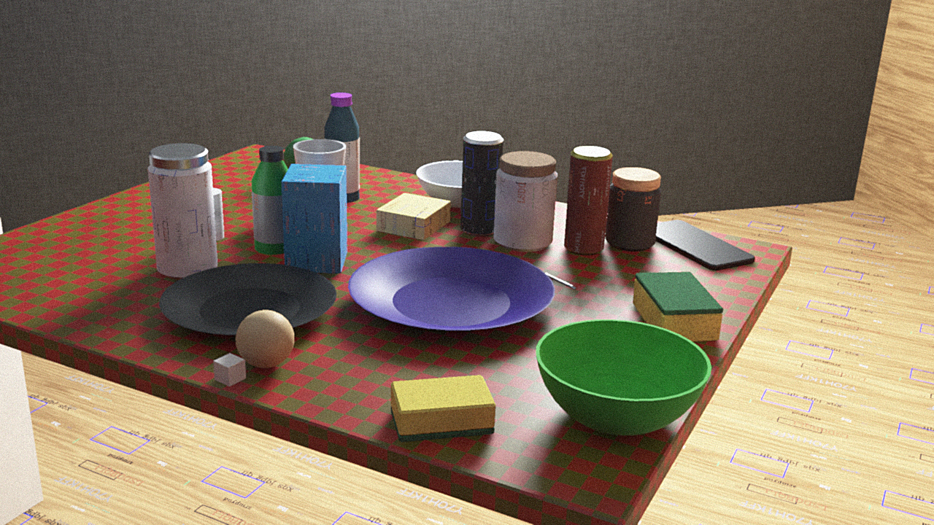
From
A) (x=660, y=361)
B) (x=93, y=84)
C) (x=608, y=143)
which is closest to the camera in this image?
(x=660, y=361)

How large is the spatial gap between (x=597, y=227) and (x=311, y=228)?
0.365 m

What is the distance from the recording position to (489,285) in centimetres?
118.9

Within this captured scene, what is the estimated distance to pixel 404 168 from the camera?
3849 millimetres

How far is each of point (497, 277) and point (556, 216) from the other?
26.8 cm

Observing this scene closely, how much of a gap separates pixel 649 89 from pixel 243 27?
1.625 m

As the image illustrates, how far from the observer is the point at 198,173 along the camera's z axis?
3.743ft

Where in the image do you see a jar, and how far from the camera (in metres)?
[525,201], 1.272 metres

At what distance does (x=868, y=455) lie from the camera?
8.509 ft

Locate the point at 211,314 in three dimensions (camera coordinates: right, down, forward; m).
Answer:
(-0.279, 0.057, 1.090)

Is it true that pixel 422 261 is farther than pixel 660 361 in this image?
Yes

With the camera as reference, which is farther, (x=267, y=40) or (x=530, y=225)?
(x=267, y=40)

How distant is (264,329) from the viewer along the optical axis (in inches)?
37.83

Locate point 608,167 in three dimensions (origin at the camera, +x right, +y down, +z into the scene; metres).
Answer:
(0.178, -0.120, 1.259)

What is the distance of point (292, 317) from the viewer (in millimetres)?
1088

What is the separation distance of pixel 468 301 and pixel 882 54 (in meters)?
3.761

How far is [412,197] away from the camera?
1398 mm

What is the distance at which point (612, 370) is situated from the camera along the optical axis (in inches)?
38.35
